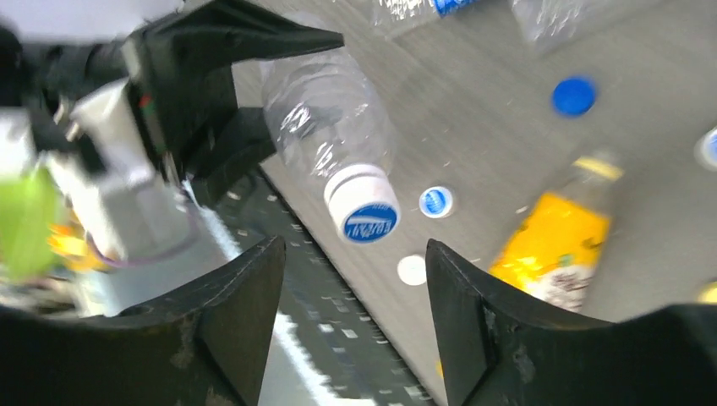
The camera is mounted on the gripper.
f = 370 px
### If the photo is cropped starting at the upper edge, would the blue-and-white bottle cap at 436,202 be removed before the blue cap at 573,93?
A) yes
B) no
B

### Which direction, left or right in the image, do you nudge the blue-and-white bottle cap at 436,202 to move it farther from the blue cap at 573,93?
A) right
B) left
B

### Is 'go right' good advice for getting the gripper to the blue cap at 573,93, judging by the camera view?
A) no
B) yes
B

